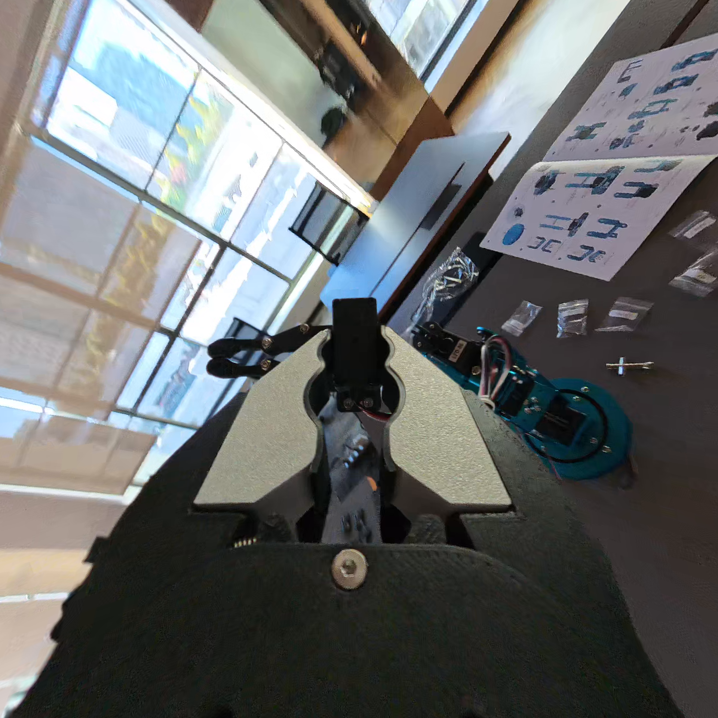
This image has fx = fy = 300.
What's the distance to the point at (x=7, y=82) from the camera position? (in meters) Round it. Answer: about 1.99 m
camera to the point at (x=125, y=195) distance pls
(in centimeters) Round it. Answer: about 271 cm
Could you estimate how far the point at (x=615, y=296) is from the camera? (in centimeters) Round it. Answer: about 44 cm
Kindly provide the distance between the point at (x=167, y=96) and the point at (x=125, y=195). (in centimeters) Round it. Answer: about 90 cm
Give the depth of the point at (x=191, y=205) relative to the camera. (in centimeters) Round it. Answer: about 294 cm
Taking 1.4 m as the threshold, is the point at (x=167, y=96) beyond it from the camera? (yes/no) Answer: yes
